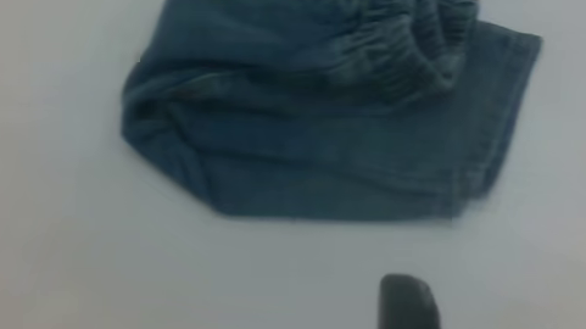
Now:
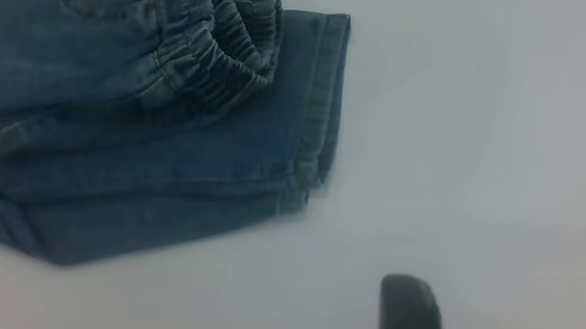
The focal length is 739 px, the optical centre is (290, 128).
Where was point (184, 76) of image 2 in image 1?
[374, 63]
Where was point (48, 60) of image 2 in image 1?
[249, 22]
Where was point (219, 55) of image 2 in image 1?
[412, 50]
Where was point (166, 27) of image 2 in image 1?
[365, 13]
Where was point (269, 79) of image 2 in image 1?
[451, 84]
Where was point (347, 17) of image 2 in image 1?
[540, 40]
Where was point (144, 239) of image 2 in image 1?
[303, 208]
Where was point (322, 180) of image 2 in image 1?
[484, 193]
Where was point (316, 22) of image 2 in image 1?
[506, 38]
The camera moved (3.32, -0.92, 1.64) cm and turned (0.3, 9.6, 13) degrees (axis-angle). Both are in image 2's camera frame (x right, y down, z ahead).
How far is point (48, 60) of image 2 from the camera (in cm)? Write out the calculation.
In image 1: (249, 22)
Lens distortion: small
With the camera's turn undone = (249, 22) rotated by (-0.3, -9.6, -13) degrees = (100, 50)
Shift in x = 100 - 48 = 52 px
Pixels from centre = 100 - 290 = -190 px
Depth = (focal length * move right - pixels from centre * move ahead) / shift = (739 * 3.32 - (-190) * 1.64) / 52 = (2453.48 - (-311.6)) / 52 = 2765.08 / 52 = 53.2 cm
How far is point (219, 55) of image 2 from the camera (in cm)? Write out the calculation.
In image 1: (412, 50)
Lens distortion: small
With the camera's turn undone = (412, 50) rotated by (-0.3, -9.6, -13) degrees = (268, 44)
Shift in x = 268 - 219 = 49 px
Pixels from centre = 268 - 290 = -22 px
Depth = (focal length * move right - pixels from centre * move ahead) / shift = (739 * 3.32 - (-22) * 1.64) / 49 = (2453.48 - (-36.08)) / 49 = 2489.56 / 49 = 50.8 cm
